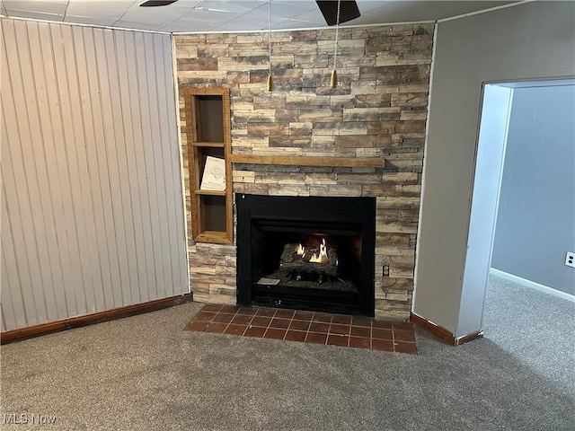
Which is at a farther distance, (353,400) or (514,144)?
(514,144)

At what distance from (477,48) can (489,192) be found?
2.87ft

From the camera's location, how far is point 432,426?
198 cm

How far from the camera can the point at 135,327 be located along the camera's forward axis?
9.59 ft

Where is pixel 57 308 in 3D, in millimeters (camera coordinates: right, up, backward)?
(-1645, -666, -2852)

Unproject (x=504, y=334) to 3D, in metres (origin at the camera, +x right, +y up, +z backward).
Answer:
(1.56, -0.85, -2.85)

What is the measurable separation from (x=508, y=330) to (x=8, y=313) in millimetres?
3514

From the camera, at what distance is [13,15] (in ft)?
7.73

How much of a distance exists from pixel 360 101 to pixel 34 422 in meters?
2.66

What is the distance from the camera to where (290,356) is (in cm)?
257

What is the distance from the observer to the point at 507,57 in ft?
7.18

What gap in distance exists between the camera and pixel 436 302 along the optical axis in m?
2.80

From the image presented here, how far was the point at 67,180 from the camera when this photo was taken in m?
2.73

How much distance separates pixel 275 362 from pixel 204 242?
1174mm

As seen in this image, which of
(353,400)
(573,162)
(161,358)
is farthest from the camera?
(573,162)

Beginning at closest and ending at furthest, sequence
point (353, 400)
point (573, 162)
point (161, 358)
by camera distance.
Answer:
point (353, 400) < point (161, 358) < point (573, 162)

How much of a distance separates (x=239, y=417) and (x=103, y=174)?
6.17ft

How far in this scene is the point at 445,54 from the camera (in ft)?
8.28

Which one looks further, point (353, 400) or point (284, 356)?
point (284, 356)

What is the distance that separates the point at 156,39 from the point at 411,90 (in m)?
1.82

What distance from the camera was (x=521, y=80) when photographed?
2.13 m

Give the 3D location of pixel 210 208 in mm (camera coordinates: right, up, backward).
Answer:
(-643, 56, -3332)

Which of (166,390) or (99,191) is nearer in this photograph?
(166,390)
